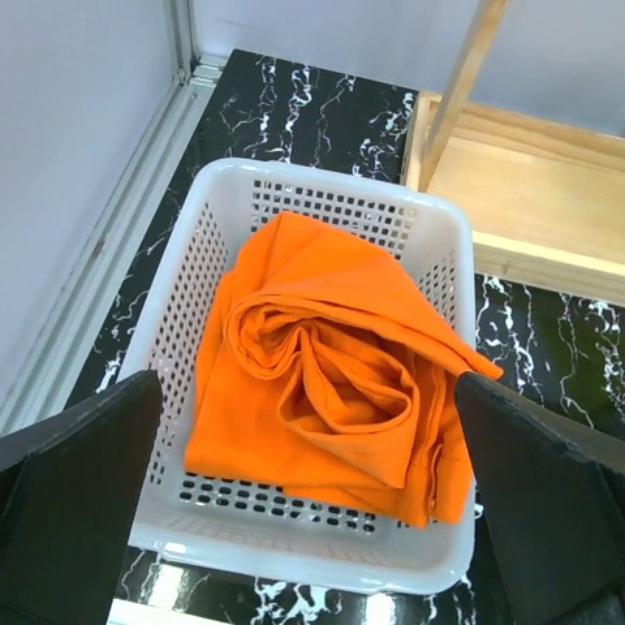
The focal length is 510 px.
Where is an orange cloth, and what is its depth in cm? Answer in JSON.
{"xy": [331, 365], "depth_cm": 38.7}
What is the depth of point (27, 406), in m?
0.475
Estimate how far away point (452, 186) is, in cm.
64.5
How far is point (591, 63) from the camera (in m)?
0.665
